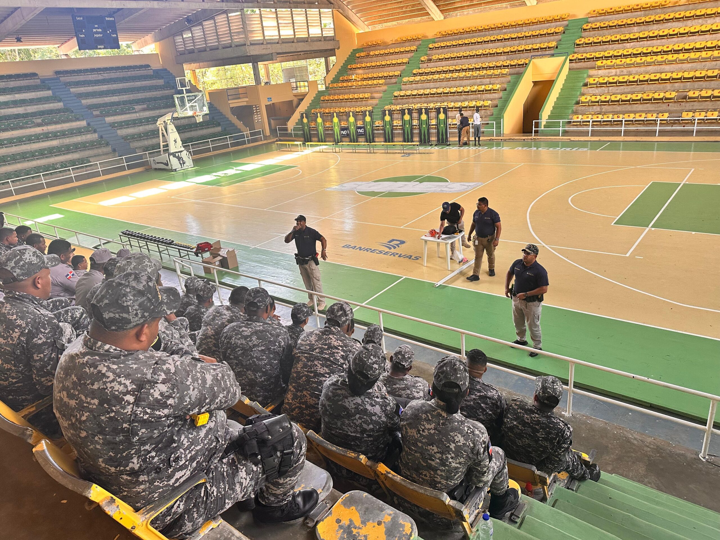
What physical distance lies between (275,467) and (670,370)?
5934 mm

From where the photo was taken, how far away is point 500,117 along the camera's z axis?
26.2 metres

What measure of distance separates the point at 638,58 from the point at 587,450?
26.1 metres

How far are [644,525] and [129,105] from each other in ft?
122

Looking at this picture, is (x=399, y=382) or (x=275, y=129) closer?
(x=399, y=382)

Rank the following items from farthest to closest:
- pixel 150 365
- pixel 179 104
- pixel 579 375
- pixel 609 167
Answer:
pixel 179 104 → pixel 609 167 → pixel 579 375 → pixel 150 365

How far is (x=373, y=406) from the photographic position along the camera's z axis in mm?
3578

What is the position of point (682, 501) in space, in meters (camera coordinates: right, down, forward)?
(2.78, 2.00, 4.16)

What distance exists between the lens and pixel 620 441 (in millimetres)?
4973

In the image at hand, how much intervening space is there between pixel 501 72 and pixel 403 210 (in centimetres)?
1804

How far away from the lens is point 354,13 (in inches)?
1463

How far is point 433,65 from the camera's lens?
32.6 m

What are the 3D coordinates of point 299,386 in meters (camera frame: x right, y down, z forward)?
(-0.53, 1.03, 4.27)

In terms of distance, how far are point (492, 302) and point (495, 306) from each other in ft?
0.58

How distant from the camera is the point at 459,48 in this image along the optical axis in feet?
107

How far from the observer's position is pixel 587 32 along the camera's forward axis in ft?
91.4

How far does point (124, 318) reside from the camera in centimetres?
235

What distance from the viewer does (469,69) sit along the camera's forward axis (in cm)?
3034

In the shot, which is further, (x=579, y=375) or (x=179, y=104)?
(x=179, y=104)

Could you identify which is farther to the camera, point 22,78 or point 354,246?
point 22,78

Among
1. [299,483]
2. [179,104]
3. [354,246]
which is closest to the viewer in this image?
[299,483]

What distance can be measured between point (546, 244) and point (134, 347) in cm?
1053

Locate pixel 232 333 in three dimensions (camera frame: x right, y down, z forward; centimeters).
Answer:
(-122, 61, 464)
